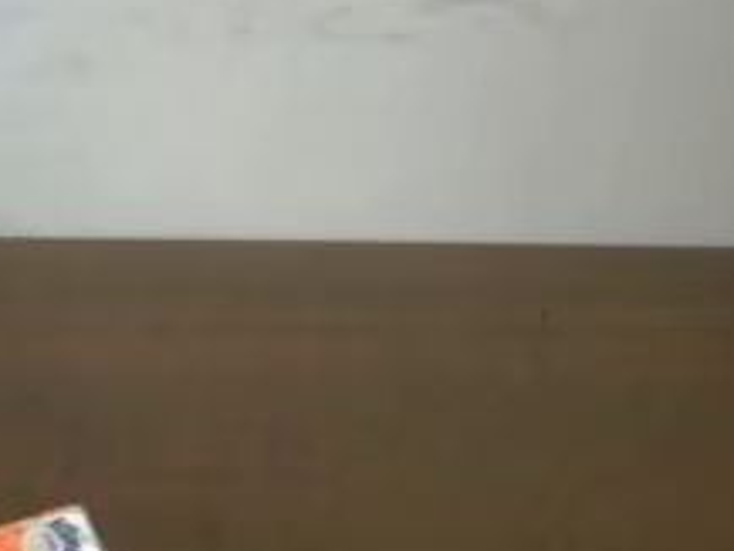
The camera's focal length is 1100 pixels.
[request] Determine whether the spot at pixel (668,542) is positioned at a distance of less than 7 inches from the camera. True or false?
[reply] False
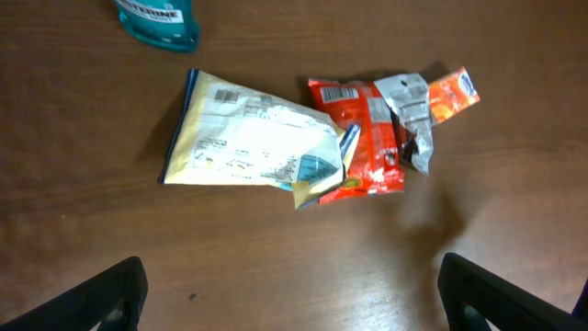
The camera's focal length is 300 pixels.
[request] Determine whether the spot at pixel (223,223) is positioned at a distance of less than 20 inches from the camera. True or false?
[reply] True
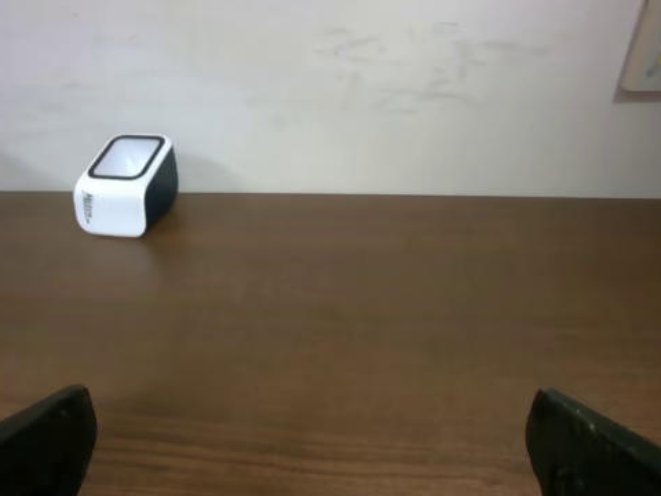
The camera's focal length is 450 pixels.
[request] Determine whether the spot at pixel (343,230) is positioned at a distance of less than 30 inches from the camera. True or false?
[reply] True
